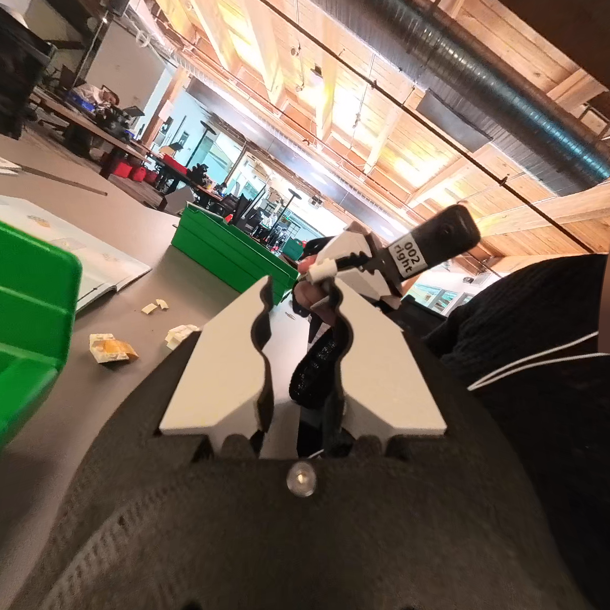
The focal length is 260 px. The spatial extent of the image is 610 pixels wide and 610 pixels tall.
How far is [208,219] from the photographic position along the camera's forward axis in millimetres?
560

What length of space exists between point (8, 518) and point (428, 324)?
3.533 feet

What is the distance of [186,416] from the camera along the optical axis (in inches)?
2.57

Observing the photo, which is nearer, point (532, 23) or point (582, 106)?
point (532, 23)

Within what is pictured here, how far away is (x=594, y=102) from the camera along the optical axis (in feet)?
7.293

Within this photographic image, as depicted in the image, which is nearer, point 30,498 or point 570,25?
point 30,498

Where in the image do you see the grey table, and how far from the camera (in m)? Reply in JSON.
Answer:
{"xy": [132, 231], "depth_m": 0.505}

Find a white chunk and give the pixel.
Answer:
(179, 333)

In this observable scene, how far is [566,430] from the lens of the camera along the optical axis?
173mm

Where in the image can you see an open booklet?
(82, 257)

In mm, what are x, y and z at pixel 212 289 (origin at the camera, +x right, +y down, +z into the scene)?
(-182, -30, 503)

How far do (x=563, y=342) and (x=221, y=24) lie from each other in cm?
696.6

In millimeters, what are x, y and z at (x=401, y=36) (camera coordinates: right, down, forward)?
(722, -2020, 1922)

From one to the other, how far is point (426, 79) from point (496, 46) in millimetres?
986

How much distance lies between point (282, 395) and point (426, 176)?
5.735 meters

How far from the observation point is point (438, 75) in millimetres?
1977

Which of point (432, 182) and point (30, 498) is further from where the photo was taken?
point (432, 182)

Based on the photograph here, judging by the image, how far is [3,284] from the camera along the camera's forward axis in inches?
4.24

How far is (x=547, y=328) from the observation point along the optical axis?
0.233 metres

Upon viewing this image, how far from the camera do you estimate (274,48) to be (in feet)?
14.240
